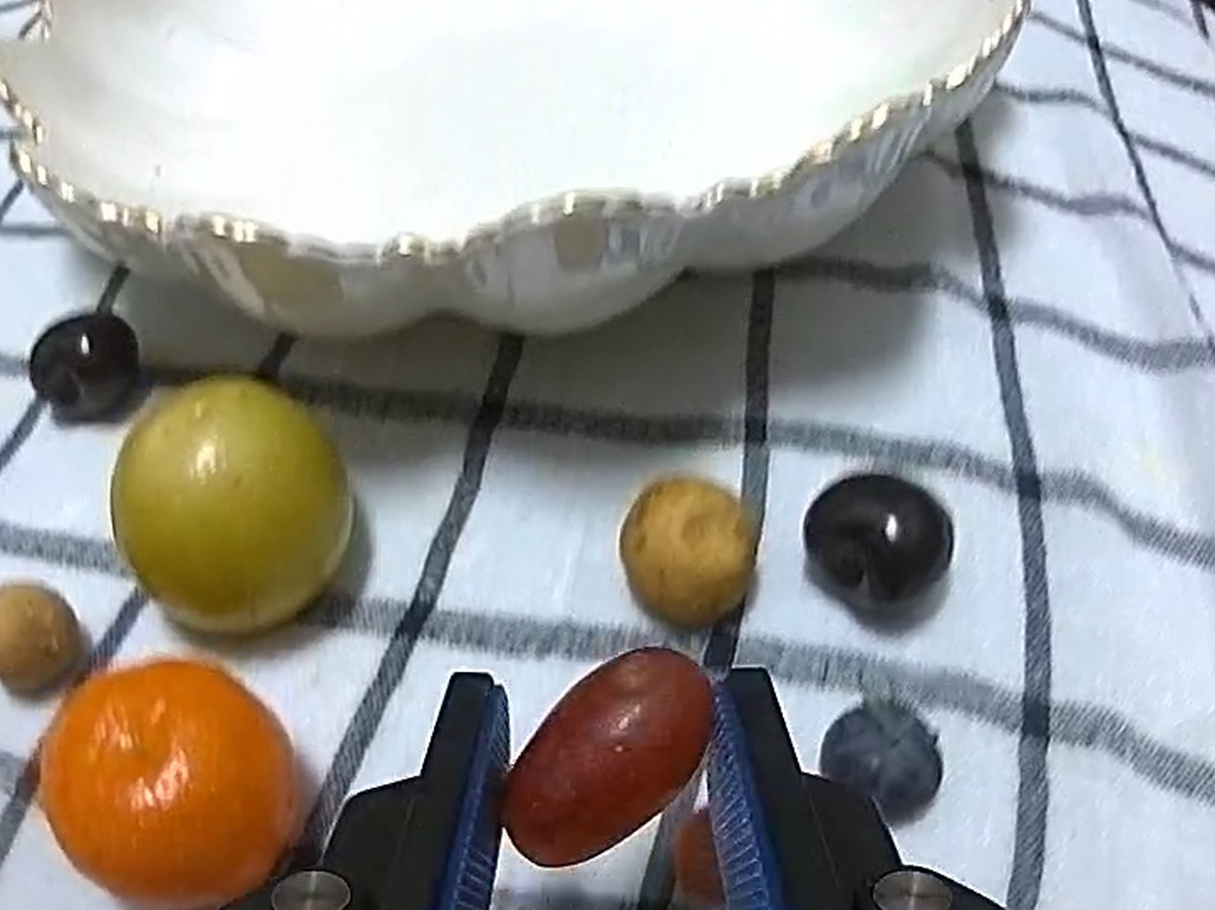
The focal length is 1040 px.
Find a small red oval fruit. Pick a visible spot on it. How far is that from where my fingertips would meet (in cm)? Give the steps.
Where the fingertips would meet: at (615, 708), depth ≈ 12.9 cm
Small red oval fruit: at (624, 738), depth ≈ 10.6 cm
Ahead = object depth − fingertip depth = 10.6 − 12.9 = -2.3 cm
Right of the fingertips ≈ 0.1 cm
Down from the fingertips ≈ -0.3 cm
Straight-line distance = √(ahead² + right² + down²) = √((-2.3)² + 0.1² + (-0.3)²) = 2.3 cm
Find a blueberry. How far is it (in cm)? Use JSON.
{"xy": [885, 753], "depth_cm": 16.2}
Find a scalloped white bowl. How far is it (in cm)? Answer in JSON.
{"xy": [503, 57], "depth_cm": 31.6}
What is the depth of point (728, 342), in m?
0.240
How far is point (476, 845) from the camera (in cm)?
8.9
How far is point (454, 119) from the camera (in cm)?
29.4
